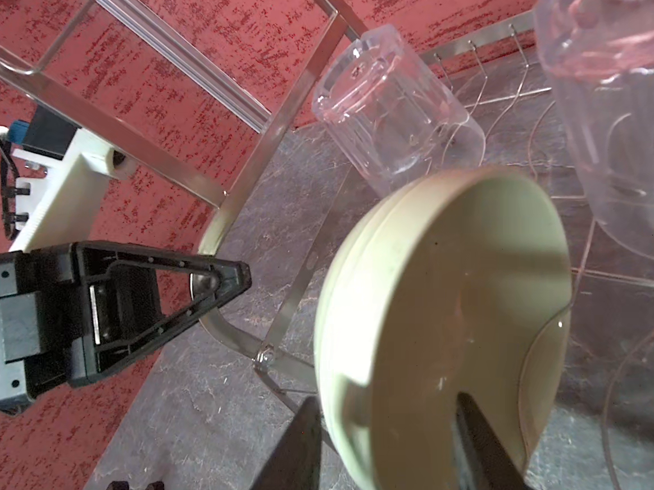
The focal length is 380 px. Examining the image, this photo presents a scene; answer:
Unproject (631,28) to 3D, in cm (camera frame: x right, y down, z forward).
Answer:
(8.4, -5.6, 8.8)

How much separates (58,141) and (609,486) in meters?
0.319

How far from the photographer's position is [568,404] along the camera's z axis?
0.608 feet

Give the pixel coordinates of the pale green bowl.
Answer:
(431, 294)

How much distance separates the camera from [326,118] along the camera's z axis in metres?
0.221

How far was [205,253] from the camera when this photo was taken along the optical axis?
236 millimetres

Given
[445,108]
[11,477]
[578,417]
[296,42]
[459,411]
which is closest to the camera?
[459,411]

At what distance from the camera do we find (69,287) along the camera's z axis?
215 millimetres

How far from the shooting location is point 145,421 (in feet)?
1.854

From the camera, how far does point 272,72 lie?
2.052 ft

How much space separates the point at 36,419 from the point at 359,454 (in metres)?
0.700

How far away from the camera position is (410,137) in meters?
0.209

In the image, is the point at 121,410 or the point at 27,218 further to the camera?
the point at 121,410

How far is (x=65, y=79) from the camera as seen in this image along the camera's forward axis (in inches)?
24.16

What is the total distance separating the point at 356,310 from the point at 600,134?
0.094m

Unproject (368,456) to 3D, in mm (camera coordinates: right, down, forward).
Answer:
(12, 50, 102)

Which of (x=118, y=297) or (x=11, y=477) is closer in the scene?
(x=118, y=297)
